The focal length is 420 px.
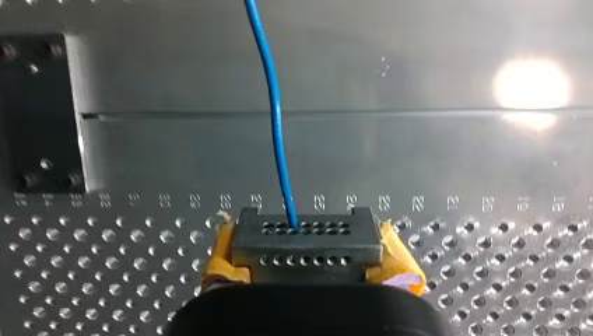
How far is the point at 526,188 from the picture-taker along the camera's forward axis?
24.7cm

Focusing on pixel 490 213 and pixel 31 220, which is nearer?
pixel 490 213

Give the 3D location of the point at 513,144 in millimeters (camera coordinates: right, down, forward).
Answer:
(123, -20, 242)

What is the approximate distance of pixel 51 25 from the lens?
0.827ft

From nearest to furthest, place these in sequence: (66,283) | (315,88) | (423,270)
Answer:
(315,88) → (423,270) → (66,283)

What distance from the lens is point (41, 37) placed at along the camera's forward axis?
0.25 metres

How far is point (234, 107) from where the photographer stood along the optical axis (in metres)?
0.25

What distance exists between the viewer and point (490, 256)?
25.9 centimetres

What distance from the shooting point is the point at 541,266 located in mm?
257

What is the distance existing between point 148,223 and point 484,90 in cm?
22.1

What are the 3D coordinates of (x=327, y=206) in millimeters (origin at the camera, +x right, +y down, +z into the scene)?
(18, 17, 262)

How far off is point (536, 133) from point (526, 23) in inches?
2.38

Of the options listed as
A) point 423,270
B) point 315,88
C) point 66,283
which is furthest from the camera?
point 66,283

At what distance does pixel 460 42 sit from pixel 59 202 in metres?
0.27

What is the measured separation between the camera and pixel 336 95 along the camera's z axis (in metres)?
0.24

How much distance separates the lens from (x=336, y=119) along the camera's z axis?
24.9 centimetres

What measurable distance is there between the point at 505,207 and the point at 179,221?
203mm

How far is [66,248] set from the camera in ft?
0.95

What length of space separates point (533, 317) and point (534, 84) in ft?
0.47

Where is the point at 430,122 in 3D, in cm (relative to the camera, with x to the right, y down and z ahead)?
(7.6, -3.3, 24.4)

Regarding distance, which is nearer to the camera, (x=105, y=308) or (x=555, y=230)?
(x=555, y=230)

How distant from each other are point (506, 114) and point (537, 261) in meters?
0.09

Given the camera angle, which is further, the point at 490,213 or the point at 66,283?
the point at 66,283
